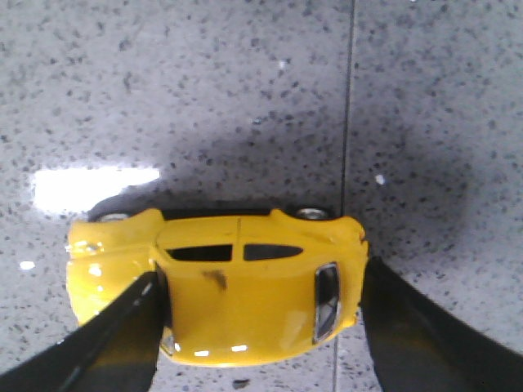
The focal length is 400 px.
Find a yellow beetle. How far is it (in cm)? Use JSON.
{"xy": [264, 286], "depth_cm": 11.0}
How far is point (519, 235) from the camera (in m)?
0.160
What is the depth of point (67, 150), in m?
0.143
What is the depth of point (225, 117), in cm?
14.3
